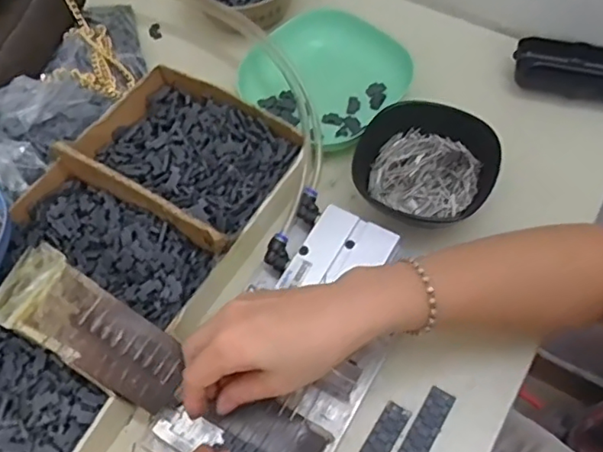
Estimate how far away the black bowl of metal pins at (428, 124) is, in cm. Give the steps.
Edge pixels: (351, 163), (500, 163)
Real span ≈ 11.9 cm
Apparent span = 500 - 351 = 149 px
Focal length ≈ 590 px
Depth = focal length * real span / apparent span = 590 * 11.9 / 149 = 47.1 cm
